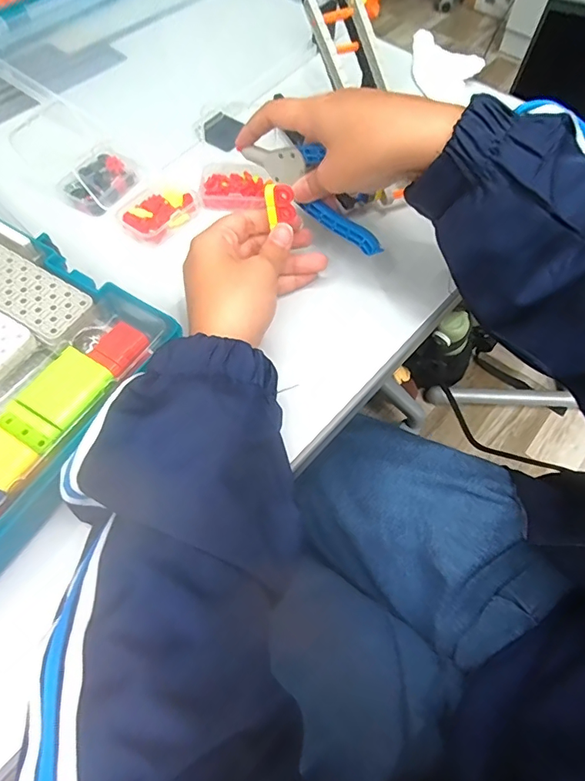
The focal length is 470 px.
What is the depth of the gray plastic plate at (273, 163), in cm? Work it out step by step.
Edge pixels: (247, 147), (293, 184)
Physical span ≈ 4.5 cm
Span in pixels = √((293 - 247)² + (184 - 147)²) = 59 px
Distance = focal length · physical span / span in pixels = 470 · 4.5 / 59 = 35.8 cm
